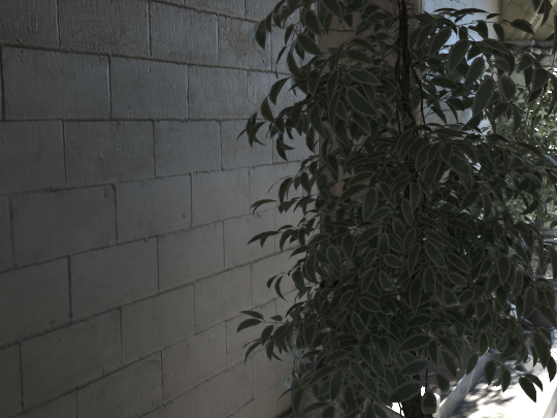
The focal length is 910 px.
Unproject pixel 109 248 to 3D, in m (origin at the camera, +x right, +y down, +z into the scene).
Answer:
(-0.36, 0.09, 1.99)

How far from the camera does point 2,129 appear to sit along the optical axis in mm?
1676

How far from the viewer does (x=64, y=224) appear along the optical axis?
1.84 meters

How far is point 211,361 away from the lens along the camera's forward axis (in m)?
2.43

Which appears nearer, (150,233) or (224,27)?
(150,233)

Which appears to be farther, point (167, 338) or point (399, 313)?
point (167, 338)

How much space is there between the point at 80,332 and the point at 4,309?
0.24 metres

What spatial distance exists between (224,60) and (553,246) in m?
1.00

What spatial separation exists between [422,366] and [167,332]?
0.72 m

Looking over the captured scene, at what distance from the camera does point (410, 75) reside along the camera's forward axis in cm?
209

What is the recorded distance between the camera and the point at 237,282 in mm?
2563

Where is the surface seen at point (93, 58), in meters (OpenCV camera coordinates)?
(-0.38, -0.31, 1.93)

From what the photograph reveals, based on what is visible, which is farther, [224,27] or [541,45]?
[541,45]

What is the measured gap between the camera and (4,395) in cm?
169

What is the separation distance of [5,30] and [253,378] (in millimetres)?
1350

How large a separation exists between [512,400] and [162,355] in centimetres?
186

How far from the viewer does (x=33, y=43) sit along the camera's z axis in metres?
1.75

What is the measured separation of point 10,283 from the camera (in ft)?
5.58

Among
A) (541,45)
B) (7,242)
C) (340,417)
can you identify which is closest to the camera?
(7,242)

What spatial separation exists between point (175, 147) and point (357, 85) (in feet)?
1.72

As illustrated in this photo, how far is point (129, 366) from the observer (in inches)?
81.4

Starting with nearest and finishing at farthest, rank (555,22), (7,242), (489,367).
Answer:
(7,242), (555,22), (489,367)

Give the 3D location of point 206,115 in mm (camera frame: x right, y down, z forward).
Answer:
(-185, -242, 2381)
